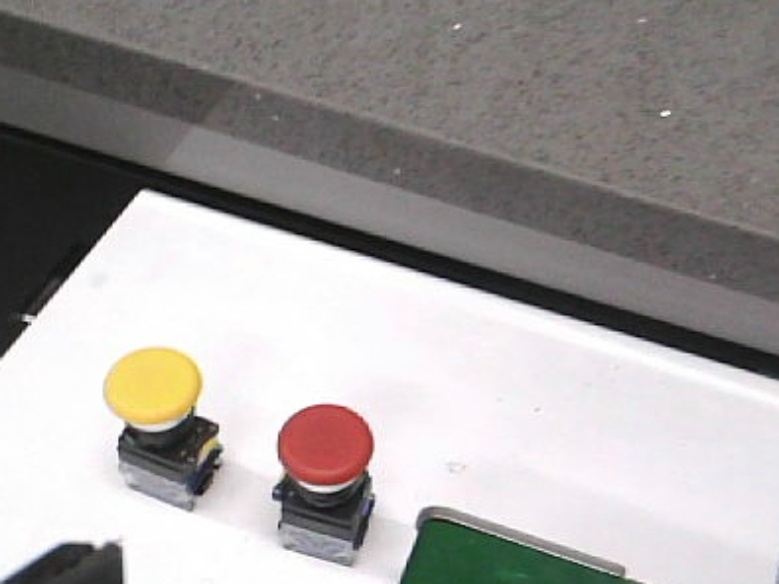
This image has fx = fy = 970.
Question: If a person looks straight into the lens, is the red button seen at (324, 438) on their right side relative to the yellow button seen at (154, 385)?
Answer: No.

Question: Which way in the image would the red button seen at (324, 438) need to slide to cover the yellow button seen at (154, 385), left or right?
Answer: Left.

